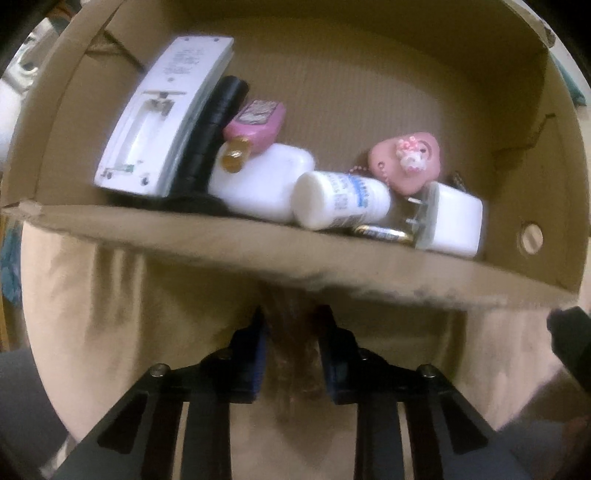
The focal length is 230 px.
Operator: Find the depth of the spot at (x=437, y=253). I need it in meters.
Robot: 0.107m
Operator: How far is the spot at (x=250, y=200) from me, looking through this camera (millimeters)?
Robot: 99mm
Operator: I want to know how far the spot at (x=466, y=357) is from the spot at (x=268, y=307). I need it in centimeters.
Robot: 14.5cm
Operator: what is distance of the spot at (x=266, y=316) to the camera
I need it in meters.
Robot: 0.111m
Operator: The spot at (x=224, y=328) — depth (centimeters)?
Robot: 11.2cm
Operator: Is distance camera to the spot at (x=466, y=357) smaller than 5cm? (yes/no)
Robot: no
